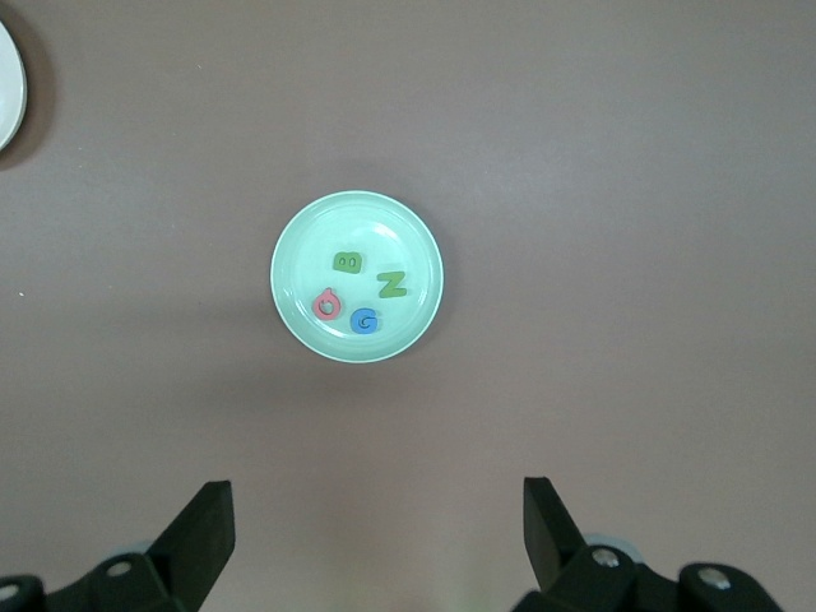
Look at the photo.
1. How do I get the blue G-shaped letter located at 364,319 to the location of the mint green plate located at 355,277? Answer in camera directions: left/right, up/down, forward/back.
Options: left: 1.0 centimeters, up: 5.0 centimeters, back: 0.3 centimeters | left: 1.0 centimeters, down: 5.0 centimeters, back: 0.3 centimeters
left: 1.0 centimeters, up: 5.0 centimeters, back: 0.3 centimeters
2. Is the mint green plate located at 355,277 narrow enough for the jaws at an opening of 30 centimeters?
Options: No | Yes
Yes
